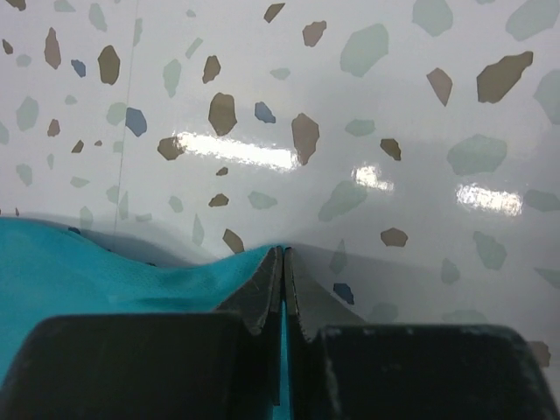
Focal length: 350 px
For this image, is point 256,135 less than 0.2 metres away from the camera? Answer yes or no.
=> yes
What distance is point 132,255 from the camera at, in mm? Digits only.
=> 183
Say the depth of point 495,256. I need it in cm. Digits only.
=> 13
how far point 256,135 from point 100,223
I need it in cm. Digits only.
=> 10
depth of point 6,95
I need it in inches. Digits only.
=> 8
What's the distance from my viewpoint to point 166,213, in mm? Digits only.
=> 173
